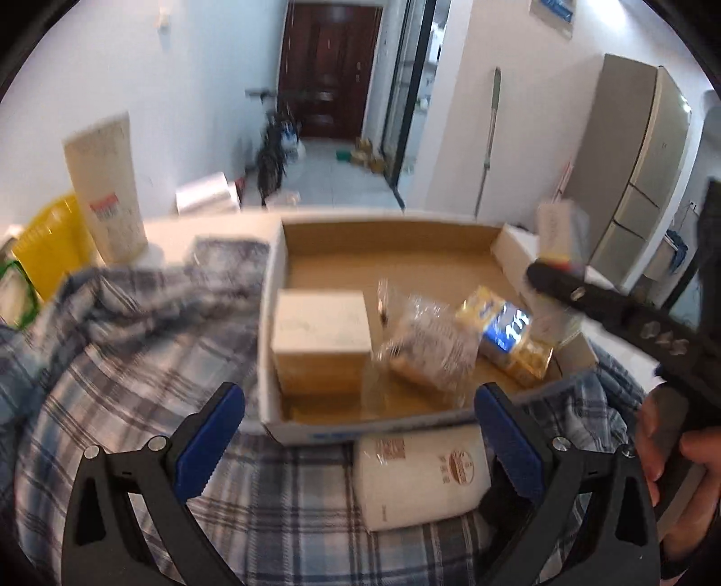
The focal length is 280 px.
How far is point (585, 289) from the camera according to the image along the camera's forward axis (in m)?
0.10

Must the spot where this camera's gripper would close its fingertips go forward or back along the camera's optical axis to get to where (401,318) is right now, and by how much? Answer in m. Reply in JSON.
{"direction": "forward", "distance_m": 0.023}

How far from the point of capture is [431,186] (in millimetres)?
1338

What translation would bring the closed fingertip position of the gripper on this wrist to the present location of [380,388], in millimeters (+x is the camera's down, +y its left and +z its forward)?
(20, -13, 45)

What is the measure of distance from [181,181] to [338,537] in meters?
1.45

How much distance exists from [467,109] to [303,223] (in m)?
1.31

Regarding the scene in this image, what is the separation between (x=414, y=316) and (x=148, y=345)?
0.663ft

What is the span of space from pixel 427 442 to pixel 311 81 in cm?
406.3

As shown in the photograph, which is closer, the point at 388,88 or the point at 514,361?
the point at 514,361

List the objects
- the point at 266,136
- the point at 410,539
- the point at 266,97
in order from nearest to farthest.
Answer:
the point at 410,539 → the point at 266,97 → the point at 266,136

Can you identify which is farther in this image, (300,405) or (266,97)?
(266,97)

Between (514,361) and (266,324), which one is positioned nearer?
(266,324)

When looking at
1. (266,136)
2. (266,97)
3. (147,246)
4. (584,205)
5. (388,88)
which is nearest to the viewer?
(147,246)

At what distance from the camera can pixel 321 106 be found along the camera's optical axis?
303.7 centimetres

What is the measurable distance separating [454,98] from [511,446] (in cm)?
143.6

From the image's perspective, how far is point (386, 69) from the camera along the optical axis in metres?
2.27

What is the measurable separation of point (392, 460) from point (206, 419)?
0.314ft

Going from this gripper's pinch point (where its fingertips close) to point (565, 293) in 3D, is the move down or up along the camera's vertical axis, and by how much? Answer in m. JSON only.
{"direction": "up", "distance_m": 0.040}

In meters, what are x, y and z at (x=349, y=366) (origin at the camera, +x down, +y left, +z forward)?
(0.033, 0.006, 0.146)

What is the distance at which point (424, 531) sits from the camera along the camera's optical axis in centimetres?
11.7

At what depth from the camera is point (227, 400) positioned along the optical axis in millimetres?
90

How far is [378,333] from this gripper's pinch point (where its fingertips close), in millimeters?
81

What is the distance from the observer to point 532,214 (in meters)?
1.48

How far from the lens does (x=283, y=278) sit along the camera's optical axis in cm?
22.4

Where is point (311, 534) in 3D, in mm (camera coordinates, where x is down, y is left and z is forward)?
(126, 27, 111)

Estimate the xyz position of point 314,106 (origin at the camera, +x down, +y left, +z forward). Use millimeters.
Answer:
(-2683, 620, 3027)

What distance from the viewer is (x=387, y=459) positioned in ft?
0.42
